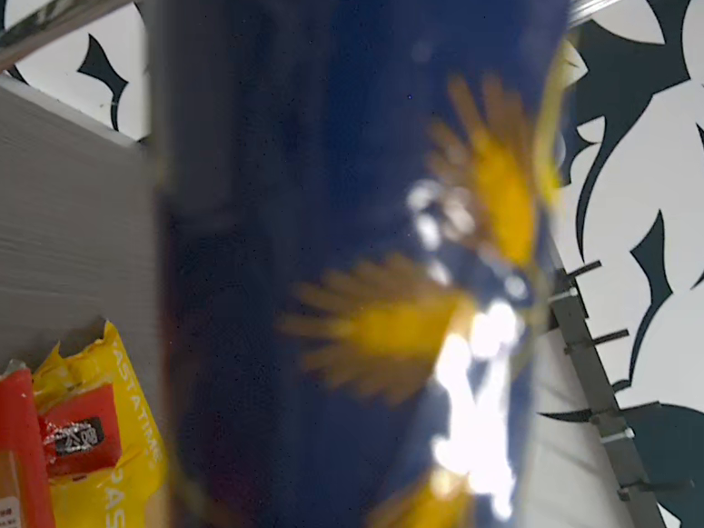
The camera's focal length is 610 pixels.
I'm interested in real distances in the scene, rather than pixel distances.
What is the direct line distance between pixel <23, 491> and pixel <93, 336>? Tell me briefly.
It comes to 8.6 in.
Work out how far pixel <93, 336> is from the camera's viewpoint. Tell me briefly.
The camera is 24.3 in from pixel <93, 336>.
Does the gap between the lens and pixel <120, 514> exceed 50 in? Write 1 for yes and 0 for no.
0
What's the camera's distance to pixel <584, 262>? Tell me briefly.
Close to 30.9 in.
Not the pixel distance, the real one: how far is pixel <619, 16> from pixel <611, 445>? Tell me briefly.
Just about 20.0 in.
